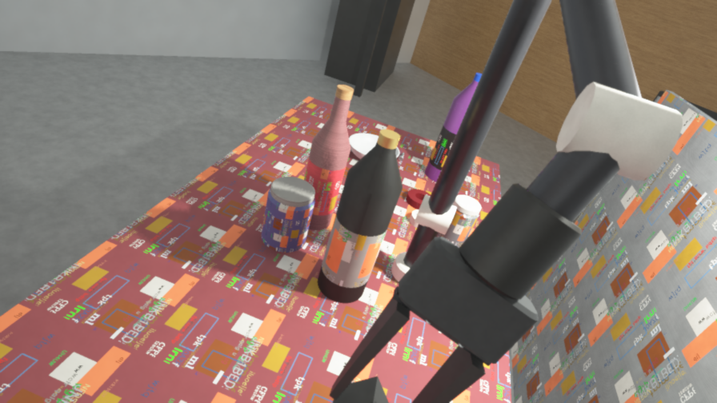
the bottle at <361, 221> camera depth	623 millimeters
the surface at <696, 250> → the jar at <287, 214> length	835 millimeters
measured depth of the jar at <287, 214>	731 millimeters
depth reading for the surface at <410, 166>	1232 millimeters
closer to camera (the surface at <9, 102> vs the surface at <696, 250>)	The surface at <696, 250>
